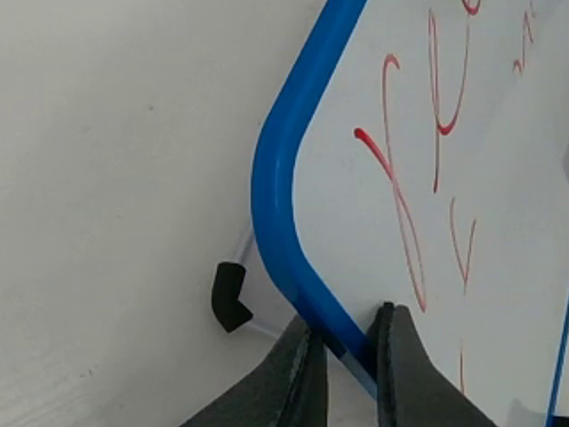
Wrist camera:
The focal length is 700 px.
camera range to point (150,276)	256mm
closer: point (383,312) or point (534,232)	point (383,312)
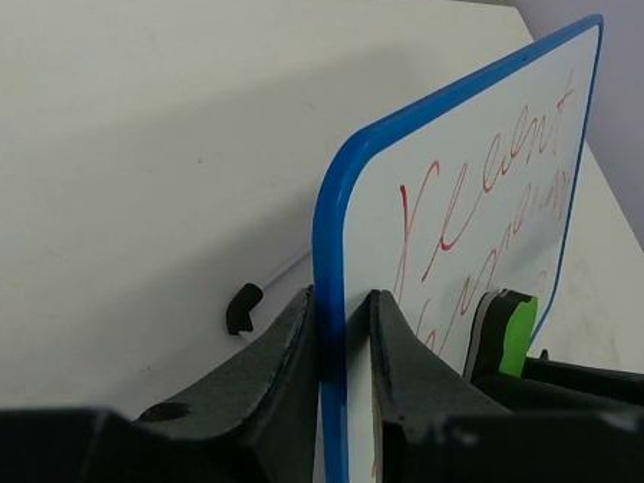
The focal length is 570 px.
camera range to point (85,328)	222mm
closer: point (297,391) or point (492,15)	point (297,391)
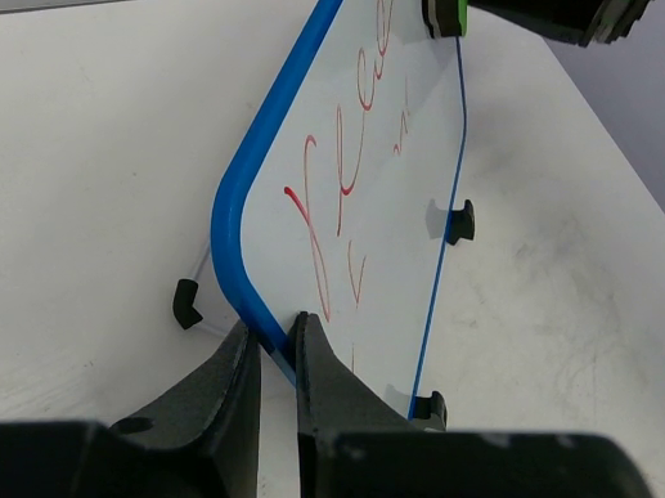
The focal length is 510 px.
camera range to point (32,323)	214mm
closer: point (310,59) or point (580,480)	point (580,480)
